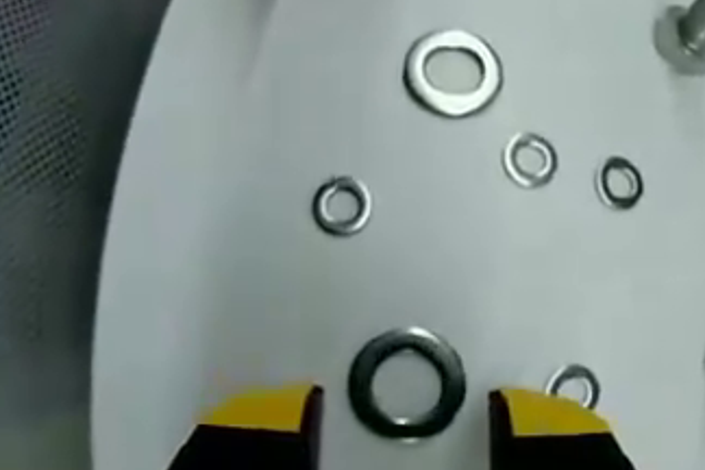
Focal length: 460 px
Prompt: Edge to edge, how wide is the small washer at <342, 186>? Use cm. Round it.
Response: Approximately 2cm.

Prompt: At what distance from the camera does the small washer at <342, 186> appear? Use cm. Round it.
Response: 15cm.

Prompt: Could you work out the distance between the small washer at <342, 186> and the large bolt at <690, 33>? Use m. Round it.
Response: Around 0.15m.

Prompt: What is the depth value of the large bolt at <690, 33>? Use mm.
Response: It's about 148mm away.

